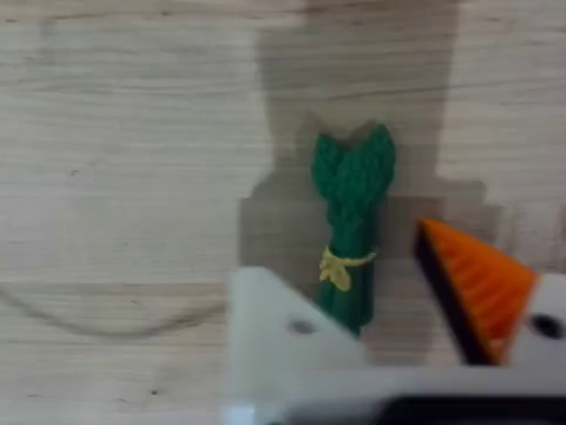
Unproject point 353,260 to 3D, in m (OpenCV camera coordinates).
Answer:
(0.030, 0.020, 0.183)

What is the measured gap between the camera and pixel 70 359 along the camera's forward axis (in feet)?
0.753

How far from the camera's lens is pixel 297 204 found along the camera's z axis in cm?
19.6

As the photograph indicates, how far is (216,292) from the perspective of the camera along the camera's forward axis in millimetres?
215

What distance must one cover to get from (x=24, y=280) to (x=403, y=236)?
184mm

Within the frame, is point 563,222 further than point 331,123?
Yes

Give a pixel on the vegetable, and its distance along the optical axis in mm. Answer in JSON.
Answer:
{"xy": [350, 224], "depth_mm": 176}

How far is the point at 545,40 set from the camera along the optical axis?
170mm

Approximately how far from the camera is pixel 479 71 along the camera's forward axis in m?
0.174

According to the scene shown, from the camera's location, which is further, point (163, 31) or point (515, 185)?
point (515, 185)

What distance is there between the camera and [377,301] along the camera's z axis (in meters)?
0.222

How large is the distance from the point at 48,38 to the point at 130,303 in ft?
0.409

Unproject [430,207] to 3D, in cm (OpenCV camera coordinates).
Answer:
(6.8, -0.2, 19.9)

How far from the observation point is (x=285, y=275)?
0.695 ft

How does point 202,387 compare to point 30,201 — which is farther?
point 202,387

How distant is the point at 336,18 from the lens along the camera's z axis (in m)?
0.163

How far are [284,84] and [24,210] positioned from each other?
12.8 cm

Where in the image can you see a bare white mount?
(282,342)
